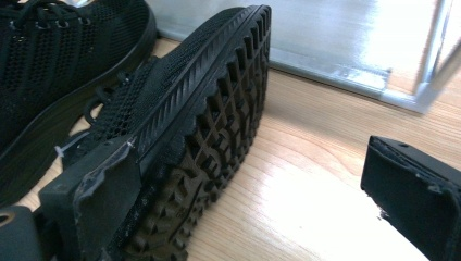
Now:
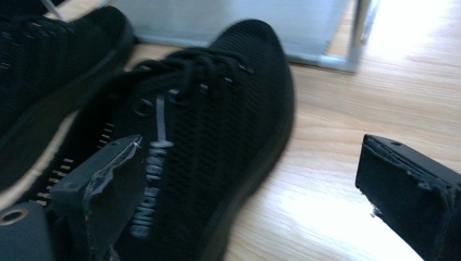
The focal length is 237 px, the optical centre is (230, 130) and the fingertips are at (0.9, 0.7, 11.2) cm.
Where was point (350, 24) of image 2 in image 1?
[422, 52]
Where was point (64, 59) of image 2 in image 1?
[78, 55]
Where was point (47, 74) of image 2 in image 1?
[57, 74]
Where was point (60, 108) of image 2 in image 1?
[71, 113]
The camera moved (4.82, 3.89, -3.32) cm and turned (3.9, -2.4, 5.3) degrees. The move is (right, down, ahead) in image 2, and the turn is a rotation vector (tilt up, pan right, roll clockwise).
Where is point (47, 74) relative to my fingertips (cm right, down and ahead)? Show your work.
Same point in image 1: (57, 74)
Lens distortion: small
With the camera's turn undone = (57, 74) rotated by (-3.9, 2.4, -5.3) degrees = (70, 107)
Parallax in y = 107 − 74 = 33 px
Pixels from centre = 107 − 130 = -23 px
Depth = (focal length × move down − pixels from centre × move ahead) / parallax = (237 × 3.89 − (-23) × (-3.32)) / 33 = (921.93 − 76.36) / 33 = 845.57 / 33 = 25.6 cm
Right of the camera ≈ -20.0 cm
Down from the camera ≈ -6.1 cm
Offset = (right, down, depth) − fingertips = (-20.0, -6.1, 25.6) − (0.9, 0.7, 11.2) = (-20.9, -6.8, 14.4) cm
If I closed now, would that point be between the fingertips? no
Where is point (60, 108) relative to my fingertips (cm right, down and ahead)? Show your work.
Same point in image 1: (71, 113)
Lens distortion: small
With the camera's turn undone = (71, 113) rotated by (-3.9, 2.4, -5.3) degrees = (85, 143)
Parallax in y = 143 − 108 = 35 px
Pixels from centre = 143 − 130 = 13 px
Depth = (focal length × move down − pixels from centre × move ahead) / parallax = (237 × 3.89 − 13 × (-3.32)) / 35 = (921.93 − (-43.16)) / 35 = 965.09 / 35 = 27.6 cm
Right of the camera ≈ -20.0 cm
Down from the camera ≈ -2.6 cm
Offset = (right, down, depth) − fingertips = (-20.0, -2.6, 27.6) − (0.9, 0.7, 11.2) = (-20.9, -3.3, 16.4) cm
If I closed now, would that point be between the fingertips? no
